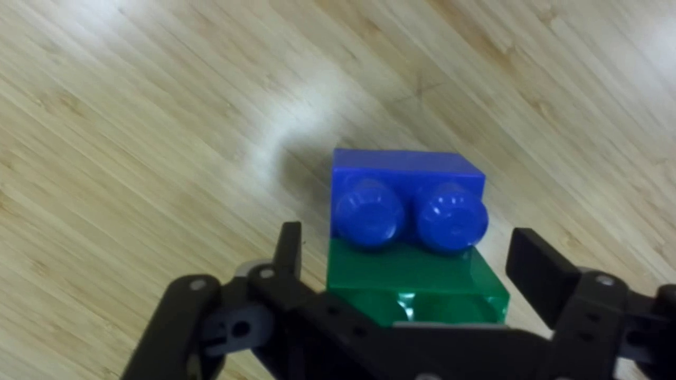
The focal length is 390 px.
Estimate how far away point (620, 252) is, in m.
0.201
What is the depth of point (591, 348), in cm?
7.8
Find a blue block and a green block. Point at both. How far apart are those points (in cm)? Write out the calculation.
Blue block: at (407, 193), depth ≈ 14.5 cm
Green block: at (402, 283), depth ≈ 12.6 cm
Difference across the image ≈ 3.0 cm
Depth difference = 14.5 - 12.6 = 1.9 cm
Distance = √(difference across the image² + depth difference²) = √(3.0² + 1.9²) = 3.6 cm
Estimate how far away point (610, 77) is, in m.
0.174
